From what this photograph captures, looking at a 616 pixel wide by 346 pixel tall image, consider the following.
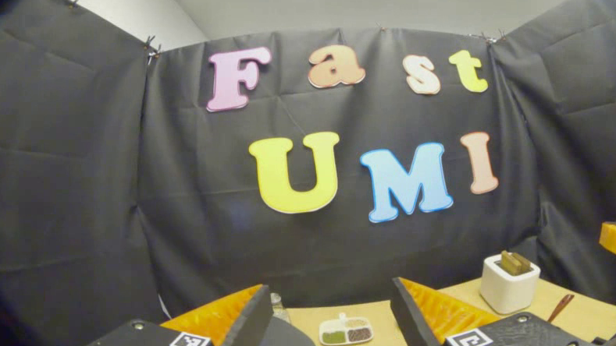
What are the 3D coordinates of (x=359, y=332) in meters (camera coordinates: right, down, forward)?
(0.147, 0.580, 0.628)

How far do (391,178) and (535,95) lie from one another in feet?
2.911

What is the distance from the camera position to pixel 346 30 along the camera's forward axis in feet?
3.436

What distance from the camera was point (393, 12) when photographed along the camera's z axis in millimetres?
2114

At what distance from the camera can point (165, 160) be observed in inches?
38.36

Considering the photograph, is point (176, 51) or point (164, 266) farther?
point (176, 51)

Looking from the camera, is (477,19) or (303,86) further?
(477,19)

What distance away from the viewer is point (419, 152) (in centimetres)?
95.0

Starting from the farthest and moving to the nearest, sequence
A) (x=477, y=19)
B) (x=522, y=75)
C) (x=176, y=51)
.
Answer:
(x=477, y=19)
(x=176, y=51)
(x=522, y=75)

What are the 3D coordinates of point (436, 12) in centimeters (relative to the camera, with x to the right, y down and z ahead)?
(136.9, -202.4, 191.6)

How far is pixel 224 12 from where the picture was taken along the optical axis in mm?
2343

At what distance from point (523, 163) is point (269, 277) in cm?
123.7

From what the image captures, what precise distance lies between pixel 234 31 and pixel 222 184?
9.429 feet

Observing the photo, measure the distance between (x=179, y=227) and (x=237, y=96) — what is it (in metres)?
0.686

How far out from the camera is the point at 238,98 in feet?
3.348

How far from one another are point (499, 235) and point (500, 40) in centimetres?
123.1

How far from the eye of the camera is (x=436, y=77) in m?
0.980

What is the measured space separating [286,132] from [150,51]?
1021 millimetres

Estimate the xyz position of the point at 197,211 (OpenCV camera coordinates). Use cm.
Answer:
(-46.1, 18.2, 95.1)

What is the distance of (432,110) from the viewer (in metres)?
0.965

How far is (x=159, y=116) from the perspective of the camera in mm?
1005

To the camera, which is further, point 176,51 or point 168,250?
point 176,51

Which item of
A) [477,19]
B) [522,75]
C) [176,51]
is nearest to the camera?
[522,75]
